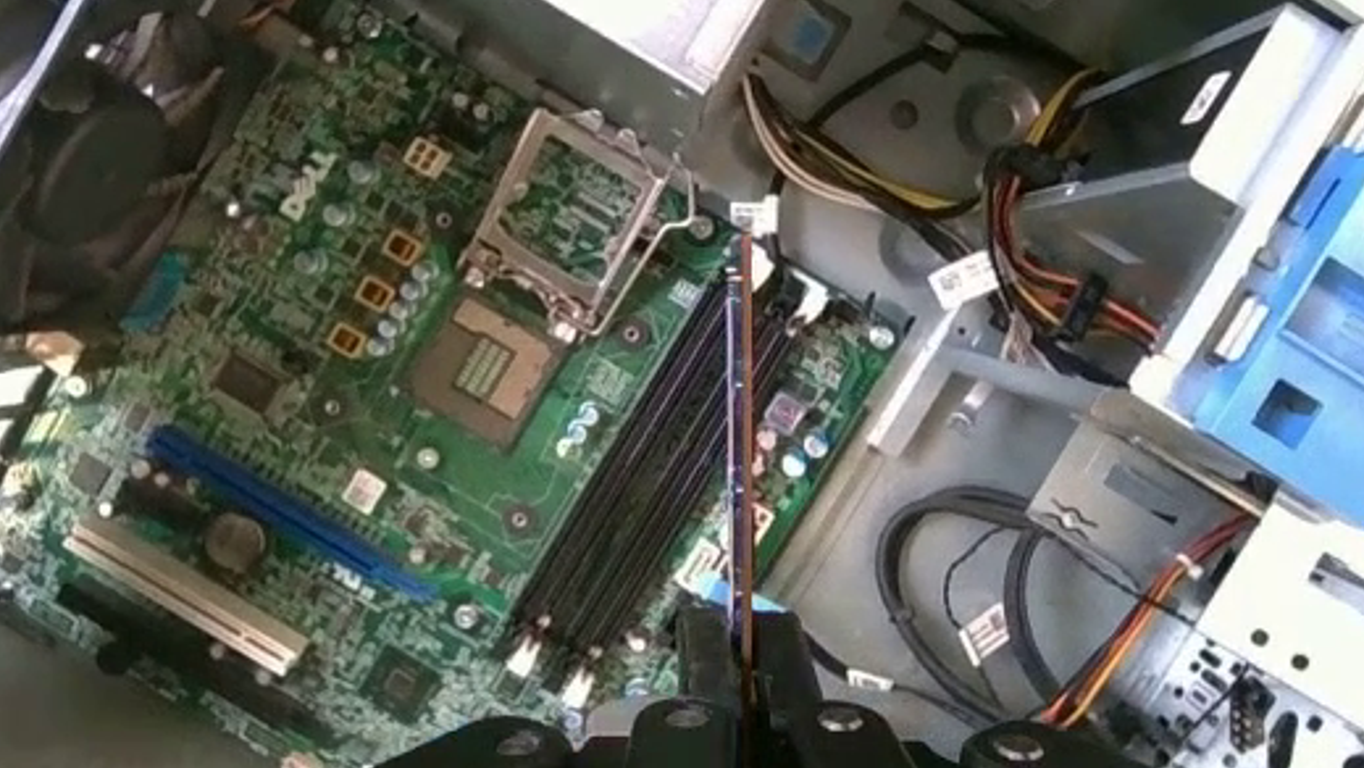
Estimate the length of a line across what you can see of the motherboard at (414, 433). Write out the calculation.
Physical size ≈ 24.6 cm
Edges: (249, 743), (584, 116)
Apparent size = √((584 − 249)² + (743 − 116)²) = 711 px
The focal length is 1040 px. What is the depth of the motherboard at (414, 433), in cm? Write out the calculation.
Distance = focal length × physical size ÷ apparent size = 1040 × 24.6 ÷ 711 = 36.0 cm
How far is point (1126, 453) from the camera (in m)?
0.315
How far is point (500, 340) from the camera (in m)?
0.353
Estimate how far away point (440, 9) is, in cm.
33.9
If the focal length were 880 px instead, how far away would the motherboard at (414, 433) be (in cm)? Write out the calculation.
Distance = focal length × physical size ÷ apparent size = 880 × 24.6 ÷ 711 = 30.4 cm
